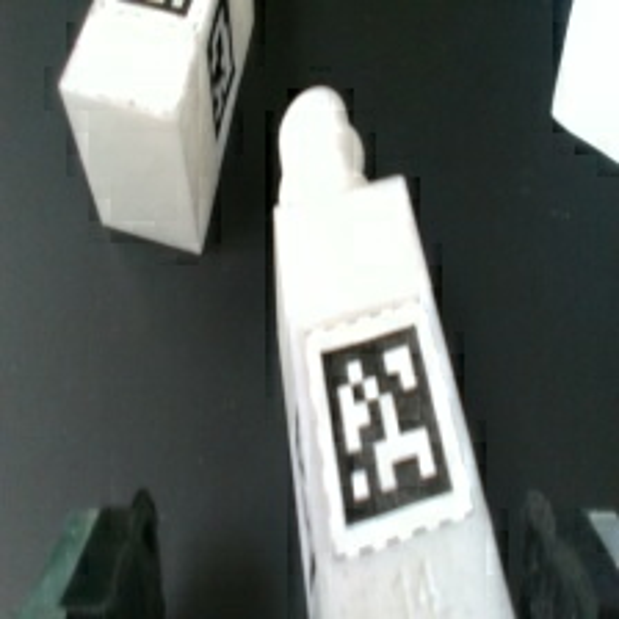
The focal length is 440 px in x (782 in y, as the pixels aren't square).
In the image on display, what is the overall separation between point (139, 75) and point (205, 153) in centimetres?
2.2

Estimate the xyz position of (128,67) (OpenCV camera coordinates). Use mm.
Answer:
(-45, -32, 107)

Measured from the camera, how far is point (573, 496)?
0.107 metres

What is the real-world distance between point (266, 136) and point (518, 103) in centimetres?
8.6

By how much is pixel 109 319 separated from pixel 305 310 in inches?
2.45

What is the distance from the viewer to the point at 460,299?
124 mm

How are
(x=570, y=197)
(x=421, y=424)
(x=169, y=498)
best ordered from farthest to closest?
(x=570, y=197), (x=169, y=498), (x=421, y=424)

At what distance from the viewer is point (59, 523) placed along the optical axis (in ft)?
0.329

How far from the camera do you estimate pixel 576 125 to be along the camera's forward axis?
0.485ft

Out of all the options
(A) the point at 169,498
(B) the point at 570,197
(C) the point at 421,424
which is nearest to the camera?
(C) the point at 421,424

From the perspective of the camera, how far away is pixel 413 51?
0.515 ft

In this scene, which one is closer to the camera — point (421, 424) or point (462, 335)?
point (421, 424)

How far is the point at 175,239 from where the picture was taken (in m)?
0.124

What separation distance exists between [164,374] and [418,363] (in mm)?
66

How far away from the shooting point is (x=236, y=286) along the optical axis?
0.123 m

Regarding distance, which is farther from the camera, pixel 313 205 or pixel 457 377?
pixel 457 377

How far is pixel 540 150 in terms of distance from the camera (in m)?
0.144

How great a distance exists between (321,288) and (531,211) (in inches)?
3.24

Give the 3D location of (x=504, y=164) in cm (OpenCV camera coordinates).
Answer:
(6.1, -2.5, 14.1)

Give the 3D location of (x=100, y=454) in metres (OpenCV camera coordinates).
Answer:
(-0.051, 0.020, 0.106)

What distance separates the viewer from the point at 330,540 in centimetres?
7.2

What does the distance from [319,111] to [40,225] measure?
0.273 feet

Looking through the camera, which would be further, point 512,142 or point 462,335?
point 512,142
